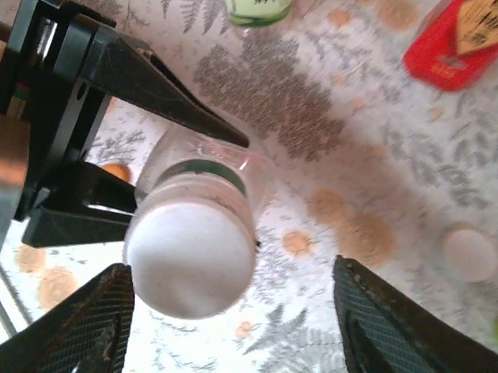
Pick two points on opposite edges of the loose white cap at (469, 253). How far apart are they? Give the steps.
Actual span ≈ 4.0 cm
Edge pixels: (469, 228), (469, 281)
Apparent span = 281 - 228 = 53 px
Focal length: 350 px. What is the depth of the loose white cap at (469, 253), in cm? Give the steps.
Distance = focal length * actual span / apparent span = 350 * 4.0 / 53 = 26.4 cm
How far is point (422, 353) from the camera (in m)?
0.05
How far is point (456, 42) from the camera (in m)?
0.25
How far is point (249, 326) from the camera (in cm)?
27.7
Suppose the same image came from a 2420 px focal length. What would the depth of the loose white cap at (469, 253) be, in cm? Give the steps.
Distance = focal length * actual span / apparent span = 2420 * 4.0 / 53 = 182.6 cm
